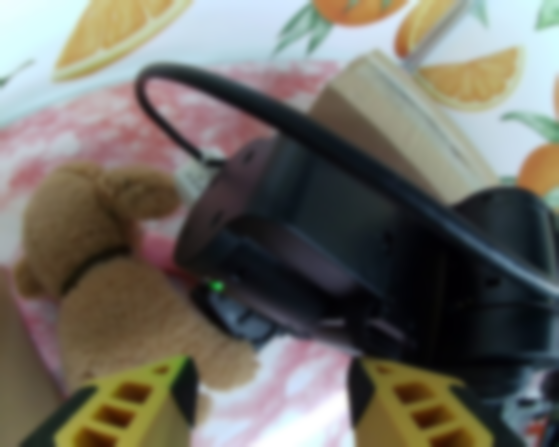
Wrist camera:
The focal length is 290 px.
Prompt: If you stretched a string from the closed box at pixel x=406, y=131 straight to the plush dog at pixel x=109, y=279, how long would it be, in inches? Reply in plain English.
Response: roughly 9.9 in

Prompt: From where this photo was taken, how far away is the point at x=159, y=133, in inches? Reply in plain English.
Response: The camera is 13.0 in from the point at x=159, y=133.

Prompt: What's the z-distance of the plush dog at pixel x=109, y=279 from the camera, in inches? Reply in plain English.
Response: The plush dog at pixel x=109, y=279 sits about 6.4 in away.

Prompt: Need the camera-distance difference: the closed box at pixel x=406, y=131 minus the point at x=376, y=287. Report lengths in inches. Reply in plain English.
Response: 5.4 in more distance.

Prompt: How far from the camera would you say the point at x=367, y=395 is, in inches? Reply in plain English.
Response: The depth is 2.8 in.

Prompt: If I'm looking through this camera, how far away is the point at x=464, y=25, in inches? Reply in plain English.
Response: Approximately 18.1 in.

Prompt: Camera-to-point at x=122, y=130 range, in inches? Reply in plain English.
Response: That's 12.4 in.

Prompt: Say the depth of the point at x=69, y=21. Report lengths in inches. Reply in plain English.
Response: Somewhere near 8.5 in.

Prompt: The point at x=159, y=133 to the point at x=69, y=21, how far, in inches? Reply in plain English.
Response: Best guess: 8.3 in.

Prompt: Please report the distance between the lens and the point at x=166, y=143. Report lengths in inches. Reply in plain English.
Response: I'd say 12.9 in.

